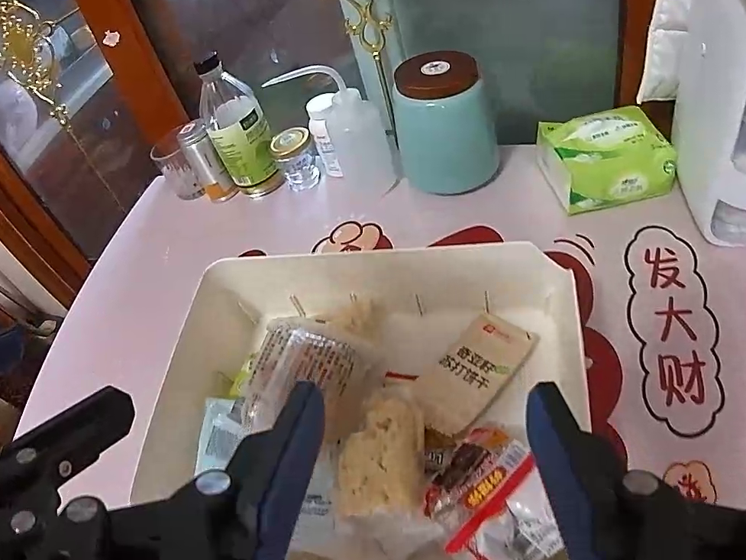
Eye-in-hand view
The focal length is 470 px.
> Which direction, as seen by the camera, would carry the green tissue pack away from the teal canister rather than toward it: right or left?
right
> To shift a digital zoom from framing the teal canister to framing the green tissue pack, which horizontal direction must the view pan in the image, left or right?
right
